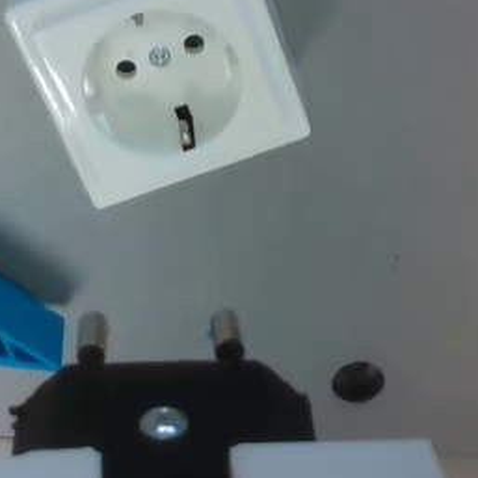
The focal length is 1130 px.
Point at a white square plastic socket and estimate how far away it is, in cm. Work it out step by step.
Pixel: (140, 12)
Endpoints: (36, 83), (270, 1)
Apparent span = √((270 - 36)² + (83 - 1)²) = 248 px
Physical span ≈ 6.0 cm
Distance from the camera = focal length · physical span / apparent span = 1130 · 6.0 / 248 = 27.3 cm
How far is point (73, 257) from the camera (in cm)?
36.1
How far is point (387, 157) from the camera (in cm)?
34.6
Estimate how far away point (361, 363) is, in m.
0.385
